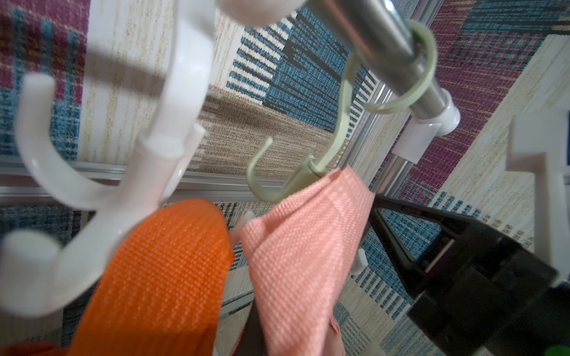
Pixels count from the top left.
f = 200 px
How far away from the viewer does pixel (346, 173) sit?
around 3.6 in

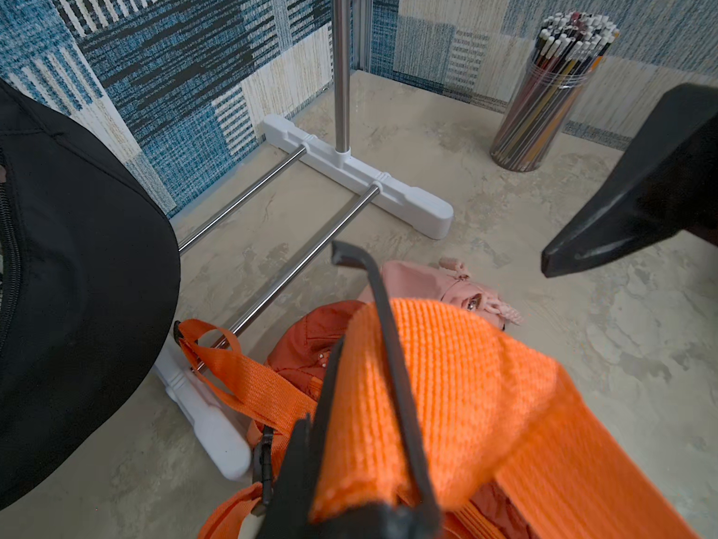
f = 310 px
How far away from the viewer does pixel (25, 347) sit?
around 7.9 in

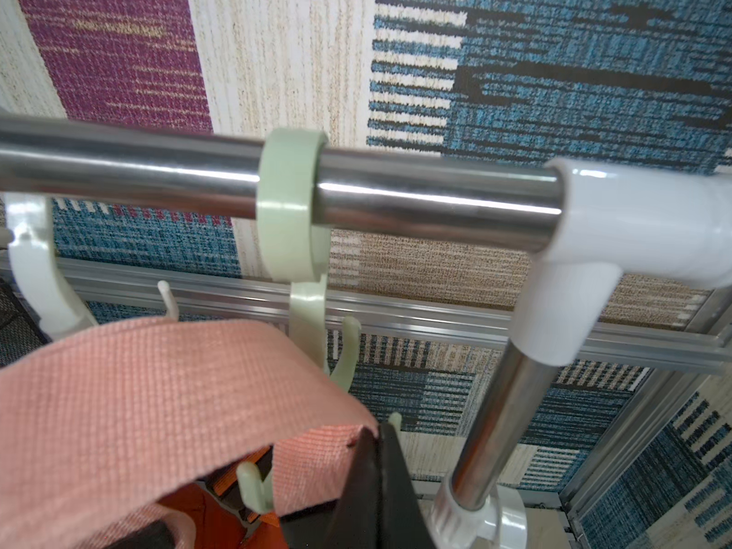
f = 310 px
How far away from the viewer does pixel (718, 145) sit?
around 10.5 in

